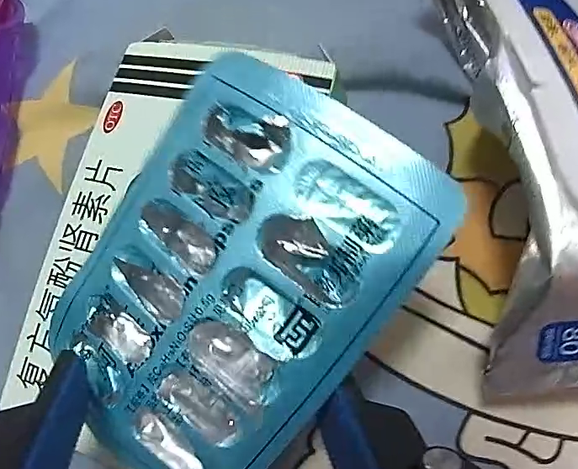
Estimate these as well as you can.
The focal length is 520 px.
Prompt: Can you see a teal blister pack? (yes/no)
Response: yes

